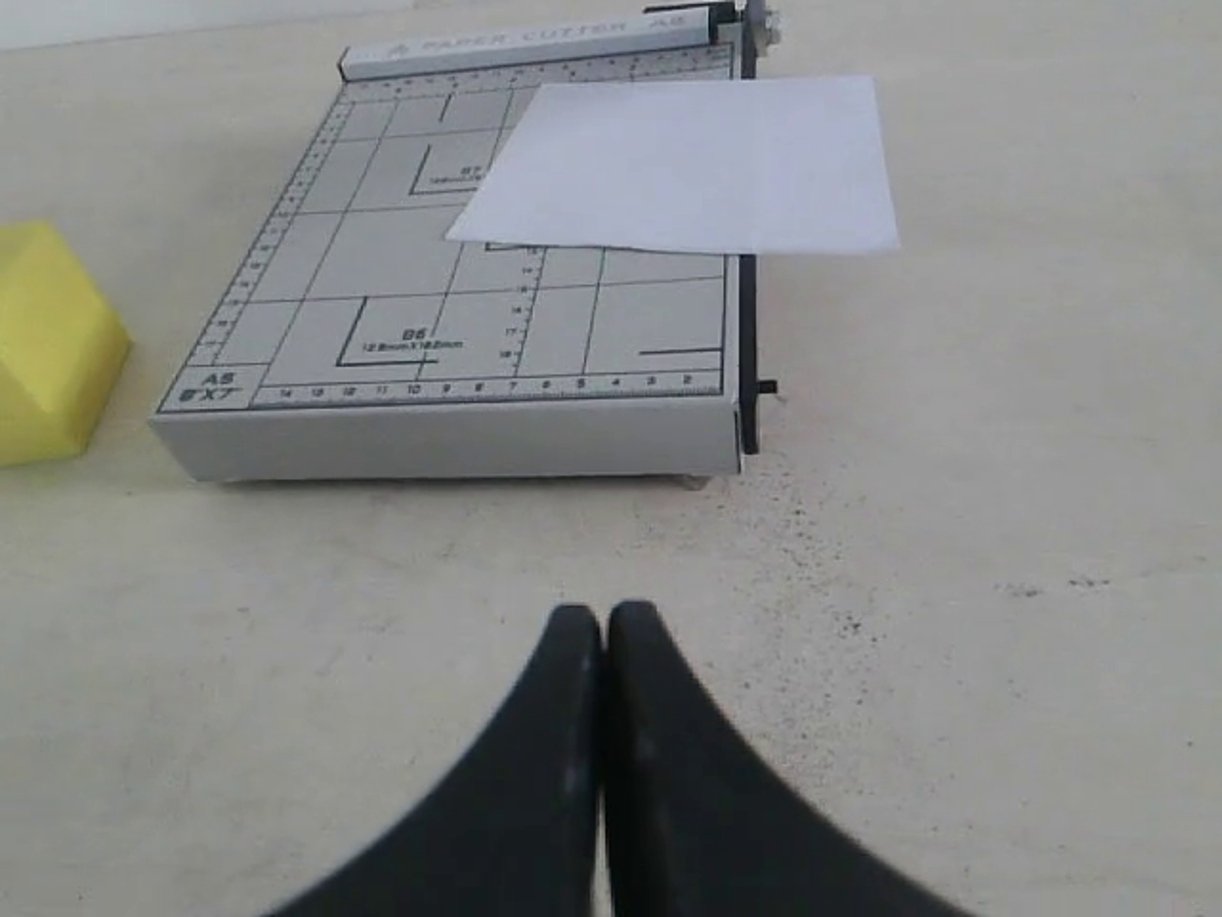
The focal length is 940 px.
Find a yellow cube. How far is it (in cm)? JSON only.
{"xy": [65, 344], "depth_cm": 33.3}
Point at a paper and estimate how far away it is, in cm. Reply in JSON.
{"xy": [707, 167], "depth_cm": 32.9}
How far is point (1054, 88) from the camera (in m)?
0.390
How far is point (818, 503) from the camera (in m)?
0.269
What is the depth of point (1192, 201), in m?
0.328
